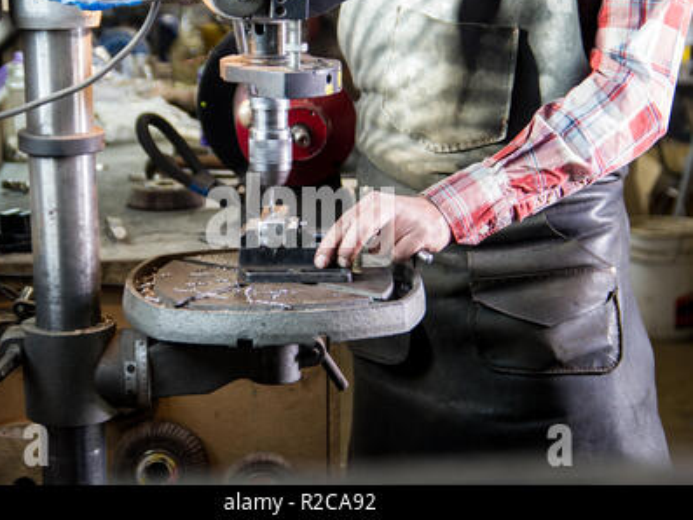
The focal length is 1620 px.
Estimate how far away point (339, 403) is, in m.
2.622
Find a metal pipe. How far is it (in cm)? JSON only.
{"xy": [63, 222], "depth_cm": 189.0}
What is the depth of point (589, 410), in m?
2.122
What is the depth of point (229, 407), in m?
2.594
